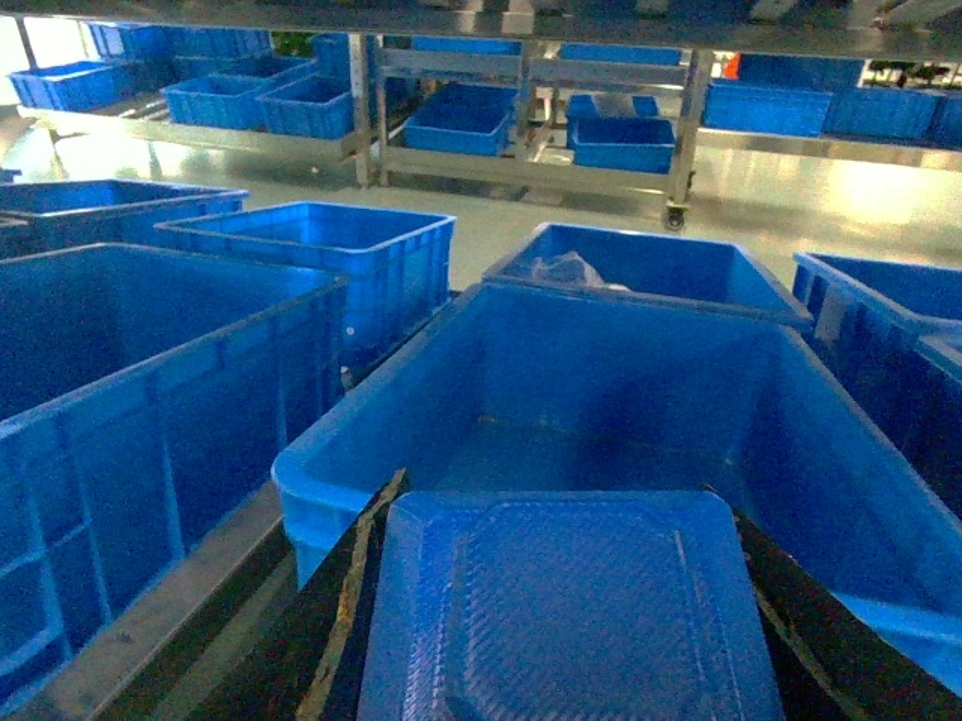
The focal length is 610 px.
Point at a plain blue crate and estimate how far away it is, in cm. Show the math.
Position in the image: (505, 604)
Endpoints: (375, 606), (755, 606)
Span in pixels = 755 - 375 = 380 px
True span ≈ 4.2 cm
Depth = focal length * true span / span in pixels = 610 * 4.2 / 380 = 6.7 cm
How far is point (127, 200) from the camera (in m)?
1.26
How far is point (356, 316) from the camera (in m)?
0.80
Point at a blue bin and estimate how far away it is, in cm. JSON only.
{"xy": [393, 254], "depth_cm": 85.1}
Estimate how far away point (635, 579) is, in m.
0.07
